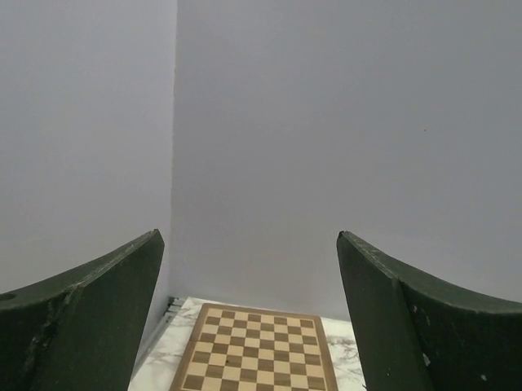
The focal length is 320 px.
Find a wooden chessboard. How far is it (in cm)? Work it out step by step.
Position in the image: (241, 349)
Edge pixels: (186, 347), (327, 347)
Apparent span = 327 − 186 = 141 px
True span ≈ 29.0 cm
Depth = focal length × true span / apparent span = 320 × 29.0 / 141 = 65.8 cm
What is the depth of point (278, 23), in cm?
68.6
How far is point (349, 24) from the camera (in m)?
0.671
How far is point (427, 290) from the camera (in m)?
0.079
